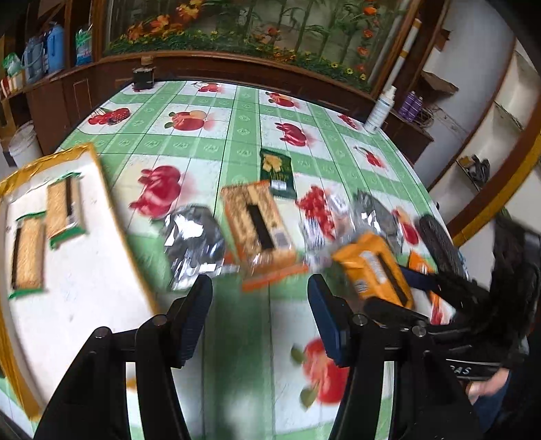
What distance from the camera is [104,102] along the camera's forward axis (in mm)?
313

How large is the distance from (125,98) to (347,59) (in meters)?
1.291

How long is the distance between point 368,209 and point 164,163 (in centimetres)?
30.0

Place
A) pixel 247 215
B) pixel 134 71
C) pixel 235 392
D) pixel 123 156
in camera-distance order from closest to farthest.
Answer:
pixel 235 392
pixel 247 215
pixel 123 156
pixel 134 71

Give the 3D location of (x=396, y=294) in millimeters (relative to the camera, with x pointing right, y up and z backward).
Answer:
(109, -63, -152)

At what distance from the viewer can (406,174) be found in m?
0.469

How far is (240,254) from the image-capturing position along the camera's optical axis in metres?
0.197

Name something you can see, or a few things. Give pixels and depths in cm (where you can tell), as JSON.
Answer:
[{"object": "fruit-print tablecloth", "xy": [242, 135], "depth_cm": 35.0}, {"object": "yellow-rimmed tray", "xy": [108, 204]}]

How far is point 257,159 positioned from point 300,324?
0.789 ft

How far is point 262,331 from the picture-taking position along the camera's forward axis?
0.175 metres

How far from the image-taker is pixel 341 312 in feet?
0.269

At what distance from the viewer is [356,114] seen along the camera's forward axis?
124.8 cm

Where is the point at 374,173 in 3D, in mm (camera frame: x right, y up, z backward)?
(221, 97, -406)

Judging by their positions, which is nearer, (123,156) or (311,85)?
(123,156)

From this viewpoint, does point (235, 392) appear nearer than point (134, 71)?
Yes

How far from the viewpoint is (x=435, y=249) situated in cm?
30.2

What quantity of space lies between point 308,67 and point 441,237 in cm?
120.0

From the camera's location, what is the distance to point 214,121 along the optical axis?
35.8cm
